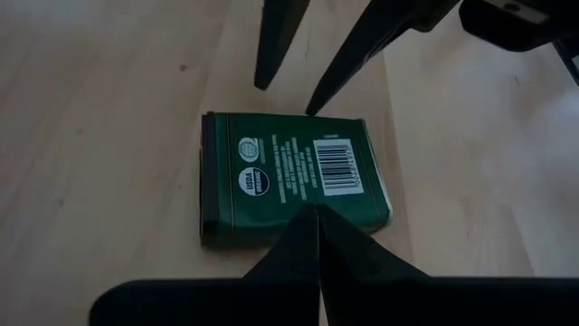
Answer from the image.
the point at [145, 116] camera depth	16 cm
the point at [517, 186] camera distance	21 cm
camera-to-point at [135, 52] distance	17 cm
camera range to the point at [416, 71]	25 cm
the point at [82, 307] camera range	11 cm
3D dist the point at [517, 186] to the point at [37, 82]	31 cm
the point at [37, 82] observed depth	15 cm
the point at [283, 78] camera range	20 cm
